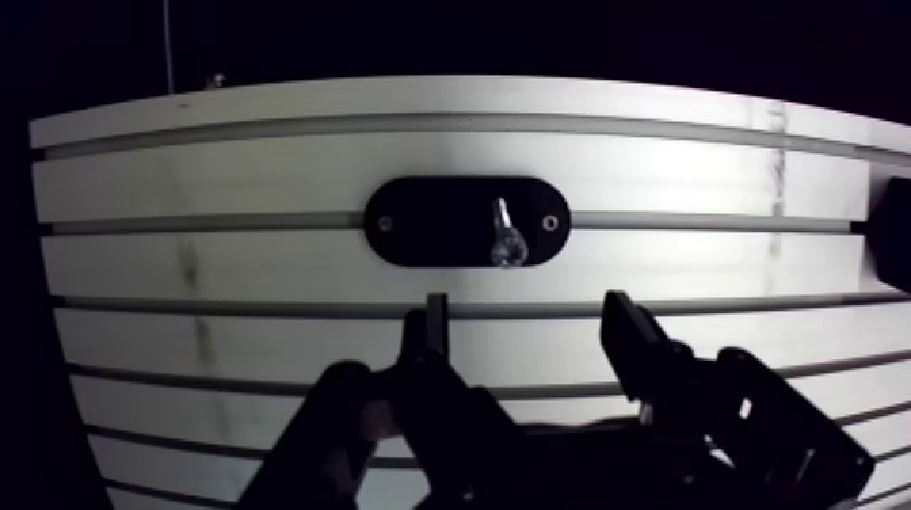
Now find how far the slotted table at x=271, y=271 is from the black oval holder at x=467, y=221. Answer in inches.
~4.3 in
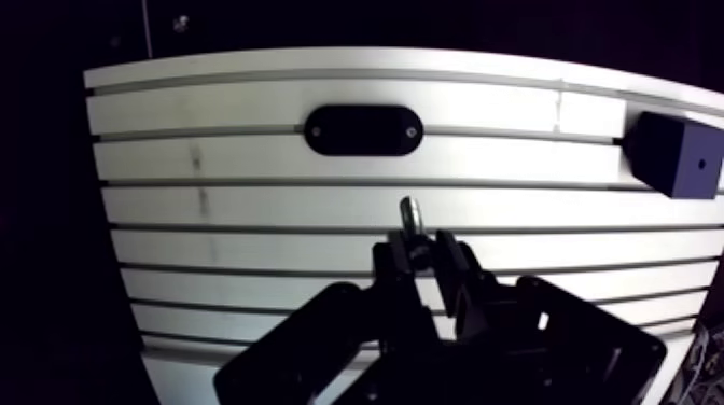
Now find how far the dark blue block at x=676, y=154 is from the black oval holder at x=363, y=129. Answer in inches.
~11.8 in
